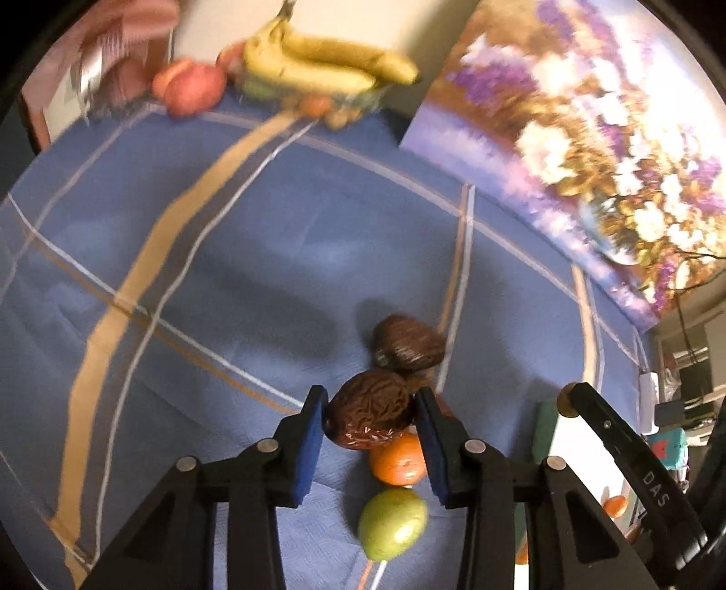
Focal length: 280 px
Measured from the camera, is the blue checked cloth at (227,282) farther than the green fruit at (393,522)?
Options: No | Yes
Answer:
Yes
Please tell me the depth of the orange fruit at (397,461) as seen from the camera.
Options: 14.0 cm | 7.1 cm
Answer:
14.0 cm
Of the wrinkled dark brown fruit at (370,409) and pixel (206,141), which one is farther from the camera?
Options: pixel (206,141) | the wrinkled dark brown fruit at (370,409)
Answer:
pixel (206,141)
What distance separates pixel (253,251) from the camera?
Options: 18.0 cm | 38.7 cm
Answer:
18.0 cm
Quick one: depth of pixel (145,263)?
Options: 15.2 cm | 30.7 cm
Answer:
15.2 cm
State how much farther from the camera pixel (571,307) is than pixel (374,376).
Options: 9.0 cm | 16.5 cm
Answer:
16.5 cm
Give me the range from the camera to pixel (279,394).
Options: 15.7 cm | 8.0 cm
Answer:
15.7 cm
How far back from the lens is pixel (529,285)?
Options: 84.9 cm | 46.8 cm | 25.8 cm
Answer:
25.8 cm
